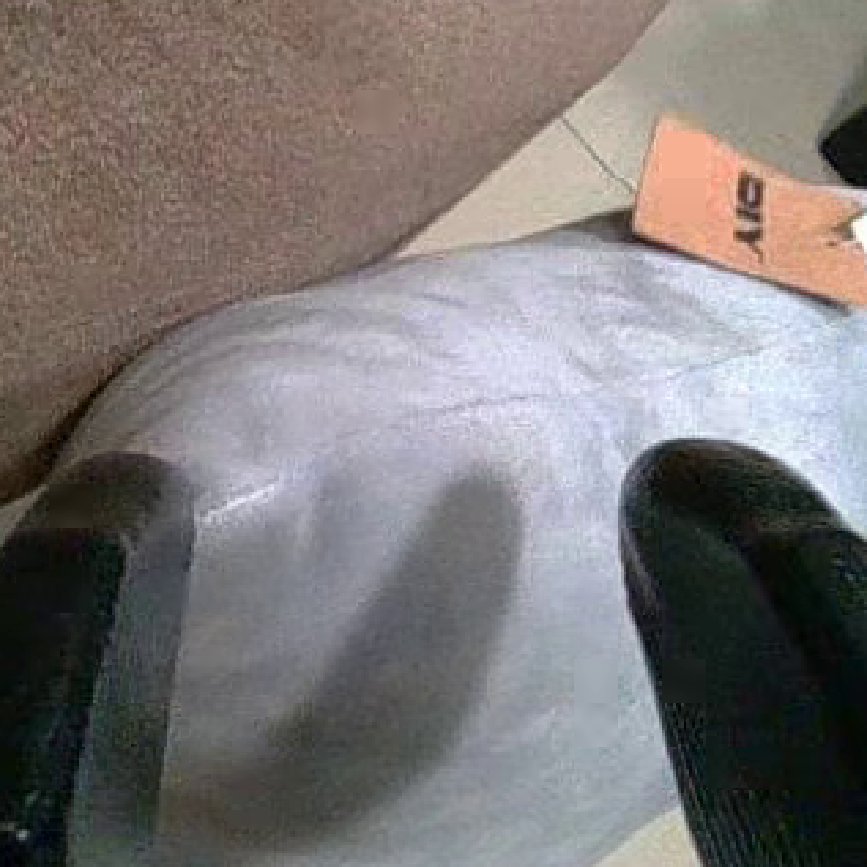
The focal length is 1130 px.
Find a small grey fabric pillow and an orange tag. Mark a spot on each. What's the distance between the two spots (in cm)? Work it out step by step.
Small grey fabric pillow: at (417, 717), depth: about 15.5 cm
Orange tag: at (709, 203), depth: about 22.2 cm
Gap across the image: about 10.4 cm
Depth gap = 22.2 - 15.5 = 6.7 cm
Distance = sqrt(gap across the image^2 + depth gap^2) = sqrt(10.4^2 + 6.7^2) = 12.4 cm
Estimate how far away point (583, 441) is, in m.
0.159
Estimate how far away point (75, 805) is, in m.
0.064
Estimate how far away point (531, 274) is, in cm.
19.6
